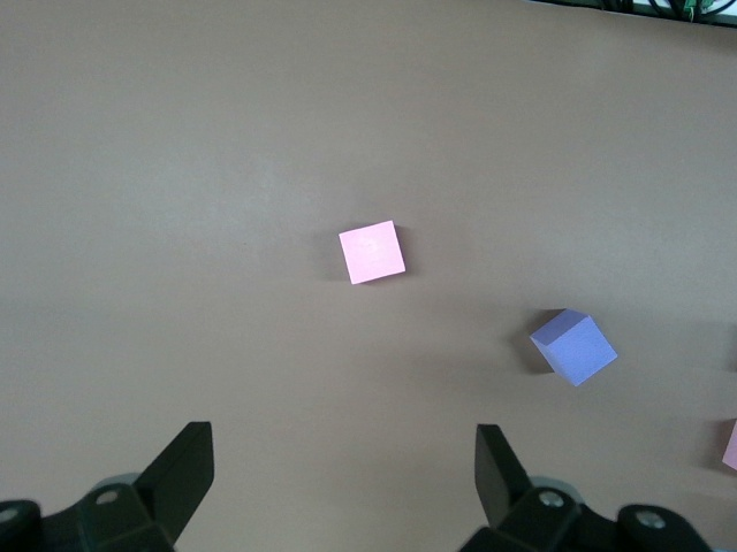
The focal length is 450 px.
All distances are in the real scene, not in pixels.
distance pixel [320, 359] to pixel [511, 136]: 0.37 m
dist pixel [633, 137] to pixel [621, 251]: 0.14 m
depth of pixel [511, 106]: 0.56 m
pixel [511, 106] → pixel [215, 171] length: 0.38 m
